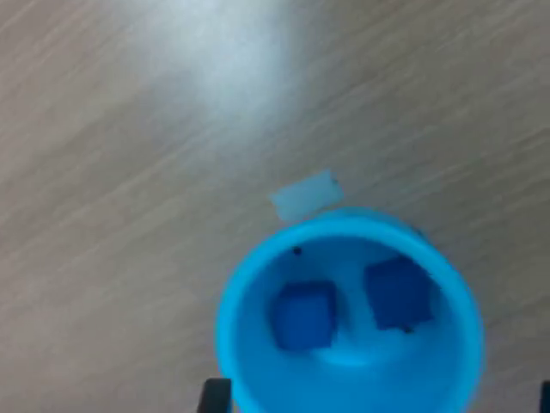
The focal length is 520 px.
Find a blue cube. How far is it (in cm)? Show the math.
Pixel: (304, 307)
Edge pixels: (302, 282), (304, 349)
Apparent span = √((304 - 302)² + (349 - 282)²) = 67 px
Physical span ≈ 3.3 cm
Distance = focal length × physical span / apparent span = 520 × 3.3 / 67 = 25.6 cm
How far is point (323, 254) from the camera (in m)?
0.265
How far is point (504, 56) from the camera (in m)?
0.236
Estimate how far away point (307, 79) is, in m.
0.255
